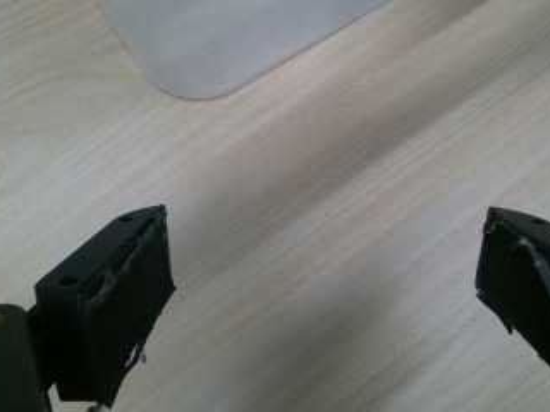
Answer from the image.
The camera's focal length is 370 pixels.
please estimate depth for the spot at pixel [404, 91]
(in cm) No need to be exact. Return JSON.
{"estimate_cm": 16}
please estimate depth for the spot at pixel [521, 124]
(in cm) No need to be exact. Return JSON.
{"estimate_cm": 15}
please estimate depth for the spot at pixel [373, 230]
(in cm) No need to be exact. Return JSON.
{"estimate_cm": 14}
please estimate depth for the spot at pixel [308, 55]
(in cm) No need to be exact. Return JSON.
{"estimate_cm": 17}
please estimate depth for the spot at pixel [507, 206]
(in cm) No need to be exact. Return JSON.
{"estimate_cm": 15}
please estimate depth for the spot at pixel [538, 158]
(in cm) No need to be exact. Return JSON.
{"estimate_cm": 15}
